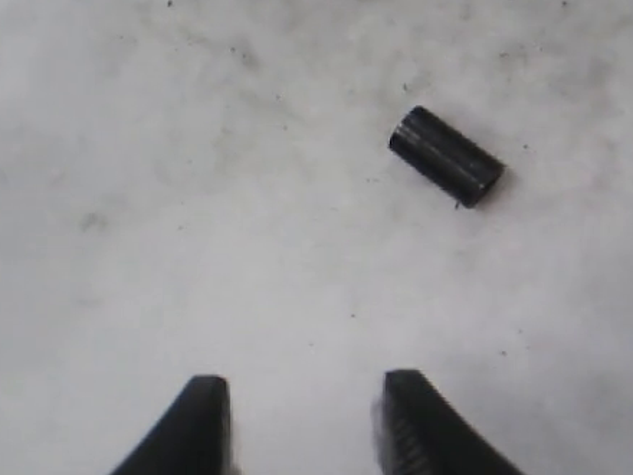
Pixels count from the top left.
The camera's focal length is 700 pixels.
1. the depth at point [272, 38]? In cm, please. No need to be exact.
25 centimeters
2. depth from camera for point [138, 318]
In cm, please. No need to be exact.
27 centimeters
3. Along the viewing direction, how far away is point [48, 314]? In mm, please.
279 millimeters
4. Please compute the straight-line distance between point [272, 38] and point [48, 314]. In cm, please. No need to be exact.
14 centimeters
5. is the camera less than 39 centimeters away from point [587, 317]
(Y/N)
Y
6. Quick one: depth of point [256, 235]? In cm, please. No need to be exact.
25 centimeters
